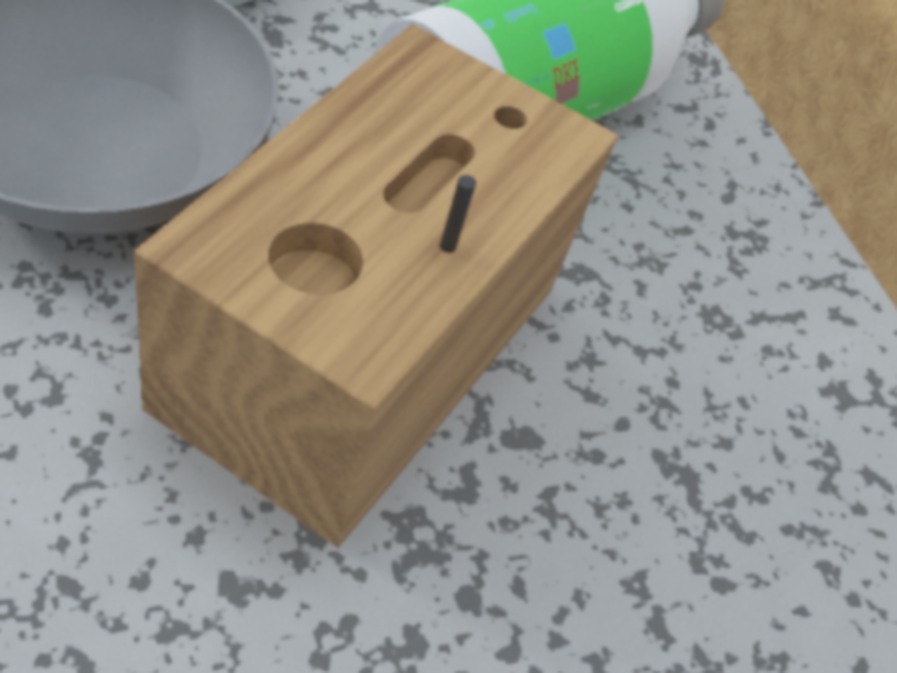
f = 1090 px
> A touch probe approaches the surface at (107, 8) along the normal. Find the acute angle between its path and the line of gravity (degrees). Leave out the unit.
54
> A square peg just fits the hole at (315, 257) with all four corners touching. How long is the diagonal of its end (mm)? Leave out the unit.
24
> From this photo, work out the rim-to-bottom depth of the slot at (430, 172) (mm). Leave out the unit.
9
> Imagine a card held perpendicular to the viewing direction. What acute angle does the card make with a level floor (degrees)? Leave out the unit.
40
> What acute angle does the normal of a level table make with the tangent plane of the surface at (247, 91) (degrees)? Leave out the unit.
36
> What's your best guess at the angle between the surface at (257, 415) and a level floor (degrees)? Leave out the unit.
90
